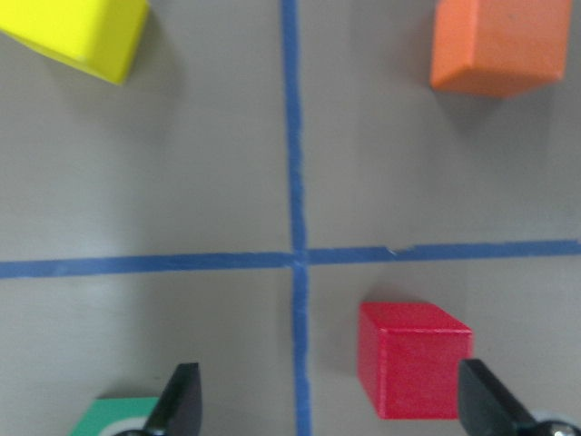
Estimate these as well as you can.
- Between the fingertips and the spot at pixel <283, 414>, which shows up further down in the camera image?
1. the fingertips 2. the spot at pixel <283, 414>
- 2
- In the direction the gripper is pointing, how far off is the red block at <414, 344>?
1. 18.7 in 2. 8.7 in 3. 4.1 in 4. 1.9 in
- 4
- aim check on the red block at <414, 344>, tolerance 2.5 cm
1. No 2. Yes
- 1
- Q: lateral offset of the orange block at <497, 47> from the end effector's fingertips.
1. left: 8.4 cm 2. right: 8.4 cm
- 2
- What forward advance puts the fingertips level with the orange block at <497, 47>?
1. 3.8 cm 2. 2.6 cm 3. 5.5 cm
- 3
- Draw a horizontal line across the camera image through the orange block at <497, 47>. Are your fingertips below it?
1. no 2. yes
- 2
